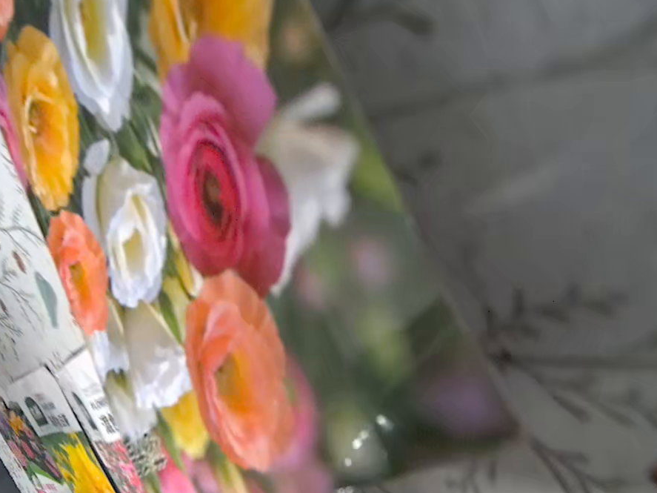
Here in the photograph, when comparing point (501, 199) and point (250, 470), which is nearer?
point (501, 199)

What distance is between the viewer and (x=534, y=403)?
82 millimetres

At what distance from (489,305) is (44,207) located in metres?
0.129

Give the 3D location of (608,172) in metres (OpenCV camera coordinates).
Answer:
(0.034, -0.008, 0.065)

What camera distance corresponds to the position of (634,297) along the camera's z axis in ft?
0.222

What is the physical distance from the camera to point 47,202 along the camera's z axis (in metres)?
0.141

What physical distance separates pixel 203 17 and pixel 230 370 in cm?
5.7

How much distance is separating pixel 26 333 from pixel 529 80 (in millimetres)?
298

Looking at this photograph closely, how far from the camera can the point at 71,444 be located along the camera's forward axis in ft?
1.000

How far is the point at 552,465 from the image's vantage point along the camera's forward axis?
8.3cm

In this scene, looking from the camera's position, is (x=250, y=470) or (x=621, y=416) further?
(x=250, y=470)

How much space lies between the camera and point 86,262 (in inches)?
5.23

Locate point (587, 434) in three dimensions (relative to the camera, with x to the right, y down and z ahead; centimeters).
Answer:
(4.0, 2.8, 7.8)

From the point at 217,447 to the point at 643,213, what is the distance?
0.289 feet

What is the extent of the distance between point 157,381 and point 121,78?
0.064 meters

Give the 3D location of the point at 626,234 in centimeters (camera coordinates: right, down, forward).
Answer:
(3.7, -0.1, 6.6)

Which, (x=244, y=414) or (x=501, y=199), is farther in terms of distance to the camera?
(x=244, y=414)

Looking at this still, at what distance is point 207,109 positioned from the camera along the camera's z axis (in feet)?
0.269

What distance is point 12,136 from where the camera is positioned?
0.514 feet

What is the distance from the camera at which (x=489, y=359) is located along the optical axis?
8.5 cm
